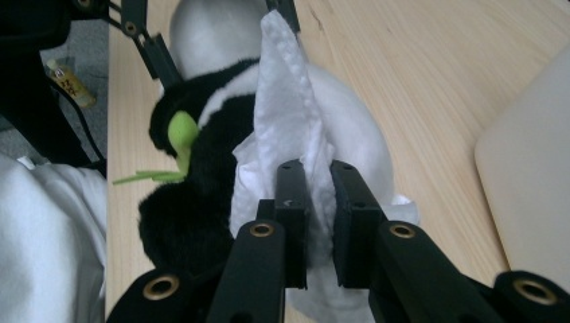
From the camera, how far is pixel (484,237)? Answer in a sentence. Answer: The z-distance from the camera to pixel (484,237) is 24.2 cm.
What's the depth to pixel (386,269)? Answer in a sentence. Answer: Pixel (386,269) appears at a camera distance of 6.3 cm.
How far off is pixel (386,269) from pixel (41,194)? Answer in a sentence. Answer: Measured point to point, pixel (41,194) and pixel (386,269) are 39.0 cm apart.
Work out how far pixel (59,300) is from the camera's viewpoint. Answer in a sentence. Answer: From where the picture was taken, pixel (59,300) is about 27.1 cm away.
